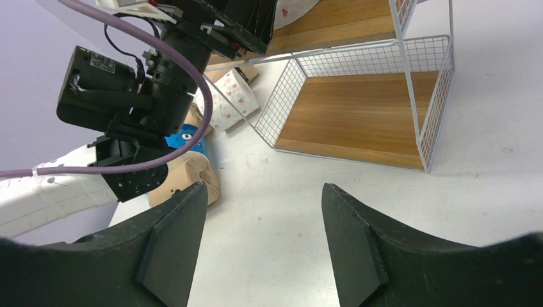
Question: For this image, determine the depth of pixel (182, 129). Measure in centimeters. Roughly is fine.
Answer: Approximately 66 cm.

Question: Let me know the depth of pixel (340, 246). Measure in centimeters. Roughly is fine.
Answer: That's 11 cm.

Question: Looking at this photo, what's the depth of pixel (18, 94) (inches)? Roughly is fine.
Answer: I'd estimate 28 in.

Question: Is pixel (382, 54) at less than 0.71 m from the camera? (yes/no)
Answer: Yes

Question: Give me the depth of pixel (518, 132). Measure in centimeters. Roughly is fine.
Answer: The camera is 37 cm from pixel (518, 132).

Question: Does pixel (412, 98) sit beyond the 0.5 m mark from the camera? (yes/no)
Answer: No

